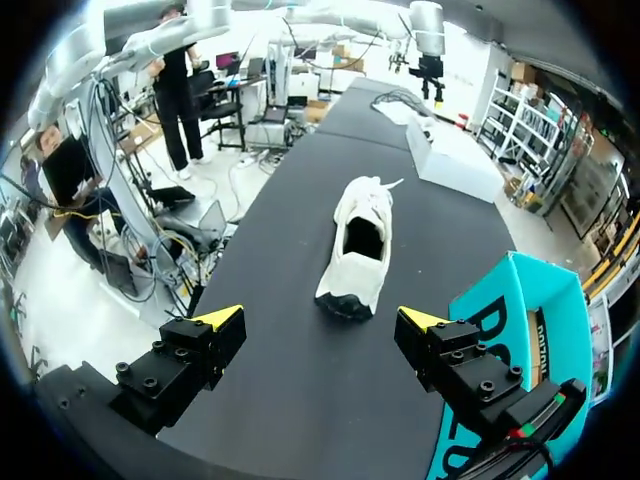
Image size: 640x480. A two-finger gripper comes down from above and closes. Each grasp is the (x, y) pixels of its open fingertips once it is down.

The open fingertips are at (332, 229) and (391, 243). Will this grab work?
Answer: Yes

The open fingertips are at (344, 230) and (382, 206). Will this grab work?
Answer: No

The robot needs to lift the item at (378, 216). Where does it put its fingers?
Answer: [[334, 215], [392, 230]]

